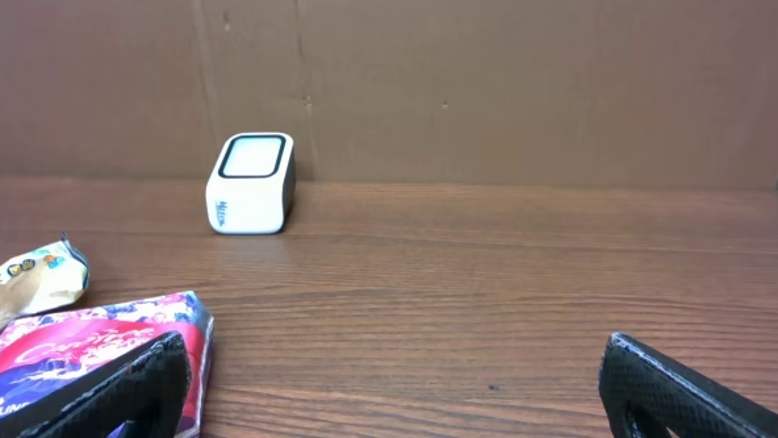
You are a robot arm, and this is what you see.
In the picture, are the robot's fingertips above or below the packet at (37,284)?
Below.
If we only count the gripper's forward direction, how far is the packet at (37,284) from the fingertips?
22.8 centimeters.
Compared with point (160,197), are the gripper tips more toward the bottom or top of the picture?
Bottom.
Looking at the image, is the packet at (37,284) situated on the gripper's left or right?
Left.
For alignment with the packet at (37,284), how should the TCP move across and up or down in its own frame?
Left: 30.9 centimeters / down: 14.8 centimeters.
